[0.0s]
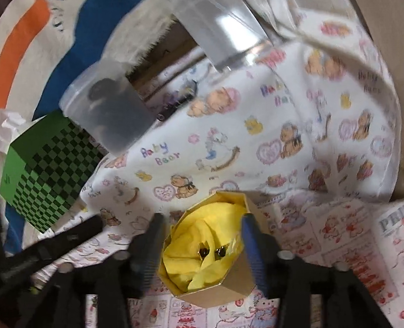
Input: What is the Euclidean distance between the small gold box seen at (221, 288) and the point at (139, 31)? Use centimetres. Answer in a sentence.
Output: That's roughly 27.9 cm.
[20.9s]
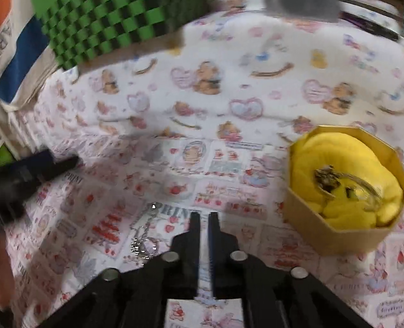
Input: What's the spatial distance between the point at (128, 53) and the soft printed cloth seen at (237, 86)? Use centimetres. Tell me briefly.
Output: 12.3 cm or so.
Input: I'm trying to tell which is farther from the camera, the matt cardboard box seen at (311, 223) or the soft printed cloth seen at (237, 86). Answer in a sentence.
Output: The soft printed cloth is more distant.
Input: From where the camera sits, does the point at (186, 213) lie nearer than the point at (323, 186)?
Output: no
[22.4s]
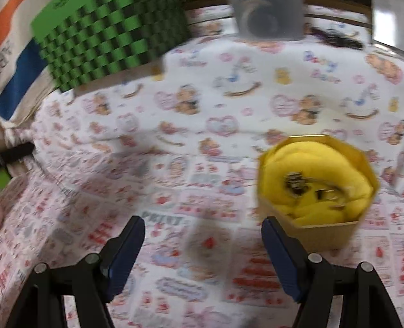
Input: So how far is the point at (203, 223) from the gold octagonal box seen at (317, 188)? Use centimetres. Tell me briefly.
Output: Around 12.0 cm.
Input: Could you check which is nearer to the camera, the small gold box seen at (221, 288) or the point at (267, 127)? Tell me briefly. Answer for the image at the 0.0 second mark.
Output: Closer: the small gold box seen at (221, 288)
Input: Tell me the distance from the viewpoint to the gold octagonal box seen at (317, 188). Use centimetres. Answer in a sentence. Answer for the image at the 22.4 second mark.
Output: The depth is 16.9 cm.
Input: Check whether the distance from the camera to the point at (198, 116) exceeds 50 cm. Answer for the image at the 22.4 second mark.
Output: no
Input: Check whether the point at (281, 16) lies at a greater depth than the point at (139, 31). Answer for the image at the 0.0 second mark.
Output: no
